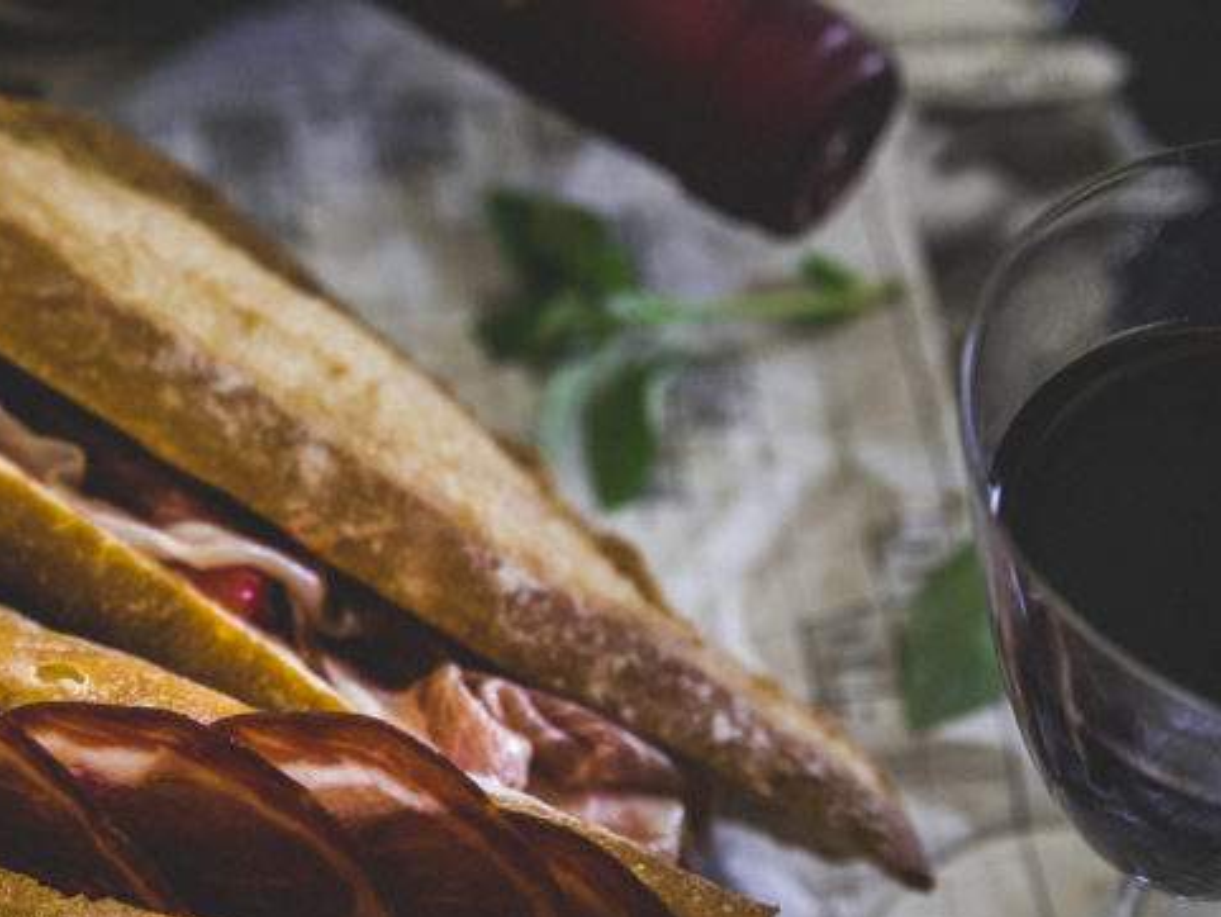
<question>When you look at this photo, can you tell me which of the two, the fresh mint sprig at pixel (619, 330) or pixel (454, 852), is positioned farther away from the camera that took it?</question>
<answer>When the fresh mint sprig at pixel (619, 330) and pixel (454, 852) are compared by camera distance, the farther is the fresh mint sprig at pixel (619, 330).</answer>
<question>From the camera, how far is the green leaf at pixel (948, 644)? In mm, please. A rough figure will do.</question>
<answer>The depth of the green leaf at pixel (948, 644) is 428mm.</answer>
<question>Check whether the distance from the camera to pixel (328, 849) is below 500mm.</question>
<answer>Yes.</answer>
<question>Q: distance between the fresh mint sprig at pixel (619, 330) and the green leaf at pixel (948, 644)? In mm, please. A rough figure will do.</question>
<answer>The Euclidean distance from the fresh mint sprig at pixel (619, 330) to the green leaf at pixel (948, 644) measures 83mm.</answer>
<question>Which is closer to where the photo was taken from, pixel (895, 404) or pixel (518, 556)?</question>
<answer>Looking at pixel (895, 404) and pixel (518, 556), what sits nearer the lens is pixel (518, 556).</answer>
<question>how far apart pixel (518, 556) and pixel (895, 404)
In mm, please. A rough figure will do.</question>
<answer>The distance from pixel (518, 556) to pixel (895, 404) is 110mm.</answer>
